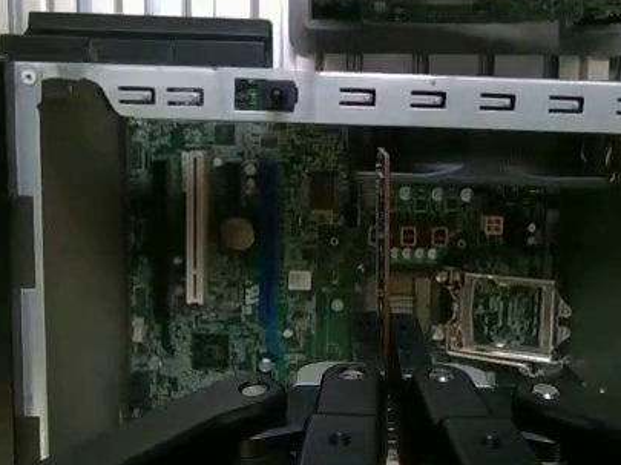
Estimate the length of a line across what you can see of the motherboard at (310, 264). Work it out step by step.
True size ≈ 25.2 cm
Edges: (128, 267), (554, 260)
Size in the image = √((554 − 128)² + (267 − 260)²) = 426 px
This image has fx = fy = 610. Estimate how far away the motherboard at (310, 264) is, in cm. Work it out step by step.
Depth = focal length × true size ÷ size in the image = 610 × 25.2 ÷ 426 = 36.1 cm
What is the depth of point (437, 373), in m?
0.120
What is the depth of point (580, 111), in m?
0.192
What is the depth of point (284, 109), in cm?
19.1
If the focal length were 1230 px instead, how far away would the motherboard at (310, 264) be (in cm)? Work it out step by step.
Depth = focal length × true size ÷ size in the image = 1230 × 25.2 ÷ 426 = 72.8 cm
